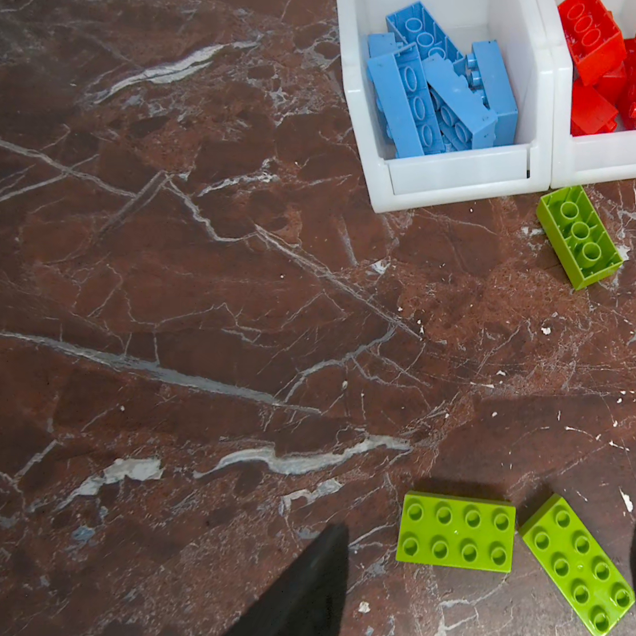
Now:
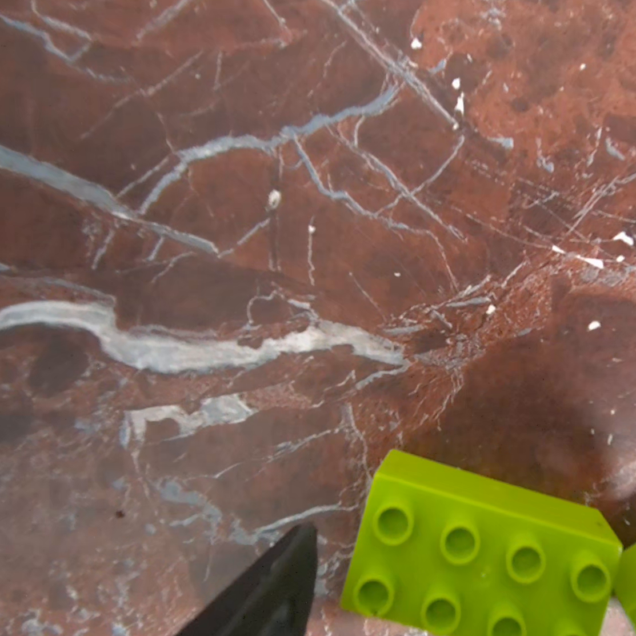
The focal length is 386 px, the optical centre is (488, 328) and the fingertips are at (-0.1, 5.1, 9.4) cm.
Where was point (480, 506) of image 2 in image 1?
[451, 499]
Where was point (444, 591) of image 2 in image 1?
[440, 540]
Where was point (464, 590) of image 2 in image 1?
[449, 538]
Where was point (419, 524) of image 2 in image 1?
[426, 512]
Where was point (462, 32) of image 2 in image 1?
[419, 301]
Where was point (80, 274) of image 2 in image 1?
[258, 434]
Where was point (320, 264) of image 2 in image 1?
[367, 410]
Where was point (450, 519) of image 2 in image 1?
[439, 507]
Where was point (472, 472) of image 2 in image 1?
[448, 494]
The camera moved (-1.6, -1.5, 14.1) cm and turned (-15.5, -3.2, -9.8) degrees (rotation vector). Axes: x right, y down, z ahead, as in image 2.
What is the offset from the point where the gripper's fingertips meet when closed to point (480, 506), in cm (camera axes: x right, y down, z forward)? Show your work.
In image 1: (451, 499)
Lens distortion: small, but non-square pixels can throw off triangulation
Estimated depth ≈ 9.3 cm
Right of the camera ≈ -0.2 cm
Down from the camera ≈ 4.0 cm
Offset = (right, down, depth) − fingertips = (-0.2, 4.0, 9.3) − (-0.1, 5.1, 9.4) = (-0.1, -1.1, -0.1) cm
Between the fingers? maybe
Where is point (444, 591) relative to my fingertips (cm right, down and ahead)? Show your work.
In image 1: (440, 540)
Lens distortion: small, but non-square pixels can throw off triangulation
Estimated depth ≈ 9.0 cm
Right of the camera ≈ -1.0 cm
Down from the camera ≈ 5.7 cm
Offset = (right, down, depth) − fingertips = (-1.0, 5.7, 9.0) − (-0.1, 5.1, 9.4) = (-0.9, 0.6, -0.4) cm
Between the fingers? yes
